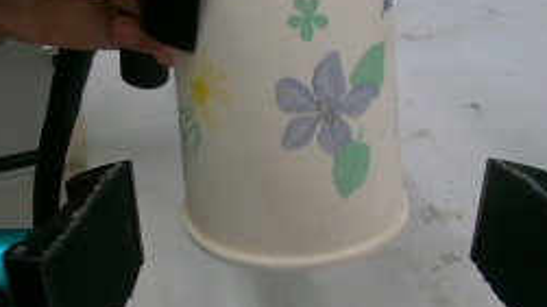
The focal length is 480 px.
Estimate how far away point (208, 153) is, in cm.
12.1
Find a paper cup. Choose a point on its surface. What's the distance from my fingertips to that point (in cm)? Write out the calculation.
Where the fingertips would meet: pixel (307, 242), depth: about 11.2 cm
Paper cup: pixel (297, 199), depth: about 11.7 cm
Forward = object depth - fingertip depth = 11.7 - 11.2 = 0.5 cm
Right of the fingertips: about -0.2 cm
Down from the fingertips: about -1.0 cm
Total distance = sqrt(forward^2 + right^2 + down^2) = sqrt(0.5^2 + (-0.2)^2 + (-1.0)^2) = 1.1 cm
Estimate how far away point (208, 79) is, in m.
0.11
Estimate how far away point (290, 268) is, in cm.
12.3
